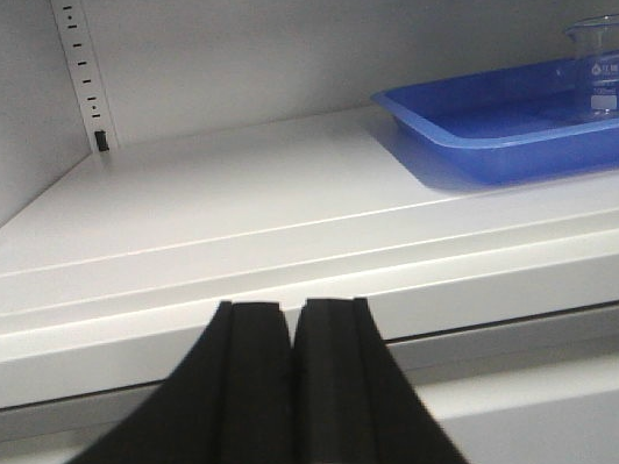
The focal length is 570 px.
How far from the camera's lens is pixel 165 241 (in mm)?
340

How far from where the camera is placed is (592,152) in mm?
326

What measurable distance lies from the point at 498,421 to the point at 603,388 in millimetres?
51

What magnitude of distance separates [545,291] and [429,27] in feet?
1.532

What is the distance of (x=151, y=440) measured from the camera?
7.3cm

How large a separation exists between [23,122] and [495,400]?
1.393ft

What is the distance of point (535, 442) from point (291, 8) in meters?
0.503

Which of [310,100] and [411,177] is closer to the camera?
[411,177]

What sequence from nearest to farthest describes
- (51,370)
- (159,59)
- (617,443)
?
(51,370), (617,443), (159,59)

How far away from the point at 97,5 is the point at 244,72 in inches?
6.78

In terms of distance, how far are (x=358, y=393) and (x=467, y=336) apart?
0.639ft

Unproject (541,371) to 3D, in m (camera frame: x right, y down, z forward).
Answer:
(0.110, 0.066, 0.283)

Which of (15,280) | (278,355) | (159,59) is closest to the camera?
(278,355)

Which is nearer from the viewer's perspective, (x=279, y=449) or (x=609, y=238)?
(x=279, y=449)

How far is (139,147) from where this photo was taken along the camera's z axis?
0.636 metres

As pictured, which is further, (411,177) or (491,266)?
(411,177)

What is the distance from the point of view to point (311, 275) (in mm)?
279

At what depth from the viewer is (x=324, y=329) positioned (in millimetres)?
102

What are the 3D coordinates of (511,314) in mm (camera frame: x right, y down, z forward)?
(91, 37, 266)

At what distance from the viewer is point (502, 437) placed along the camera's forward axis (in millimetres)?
285

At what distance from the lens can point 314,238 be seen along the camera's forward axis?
1.016 feet

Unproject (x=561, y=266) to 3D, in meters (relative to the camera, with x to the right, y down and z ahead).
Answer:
(0.111, 0.015, 0.260)

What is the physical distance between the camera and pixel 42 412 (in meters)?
0.262
